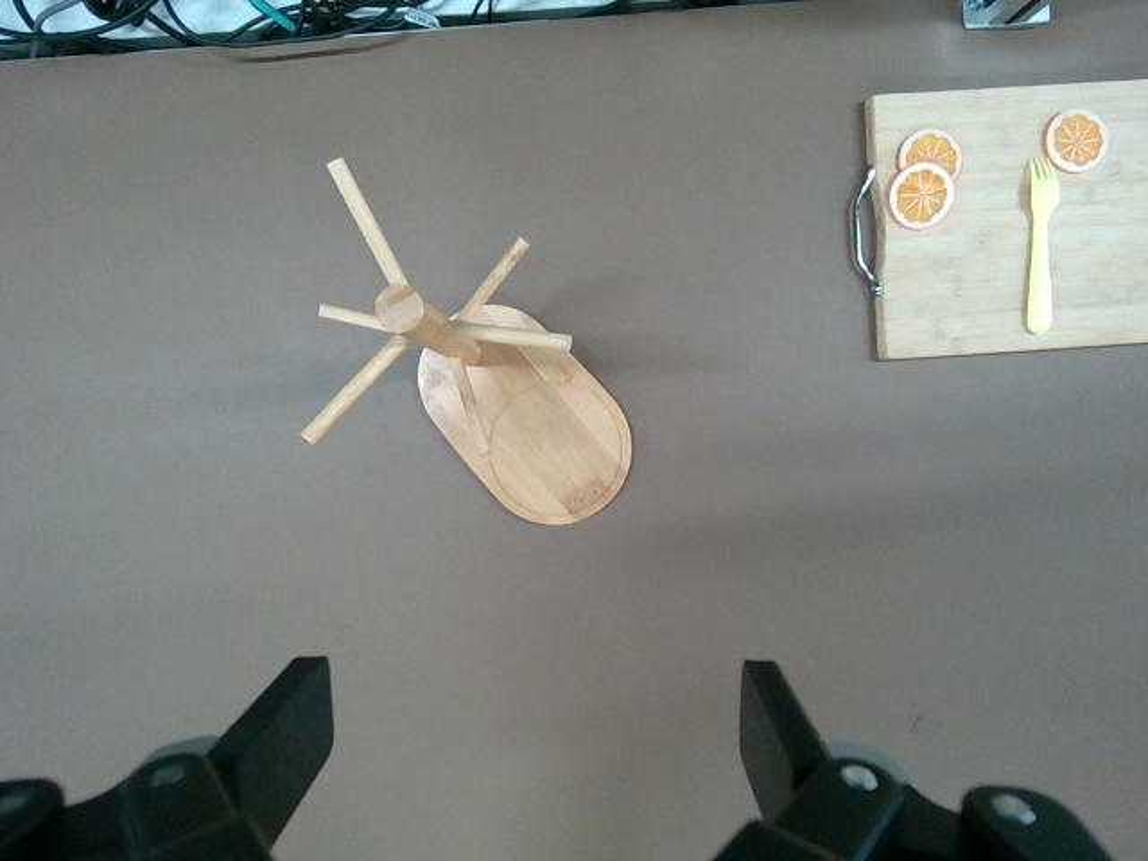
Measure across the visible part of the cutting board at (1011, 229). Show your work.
True size: about 23.8 cm
Endpoints: (1005, 89), (1018, 350)
Apparent size = sqrt((1018 - 1005)^2 + (350 - 89)^2) = 261 px
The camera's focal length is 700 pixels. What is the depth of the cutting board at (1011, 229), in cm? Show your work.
Depth = focal length * true size / apparent size = 700 * 23.8 / 261 = 63.8 cm
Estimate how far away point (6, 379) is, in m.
0.613
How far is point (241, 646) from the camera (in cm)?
63.3
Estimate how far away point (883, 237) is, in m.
0.628
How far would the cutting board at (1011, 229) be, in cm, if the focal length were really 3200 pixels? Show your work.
Depth = focal length * true size / apparent size = 3200 * 23.8 / 261 = 291.8 cm
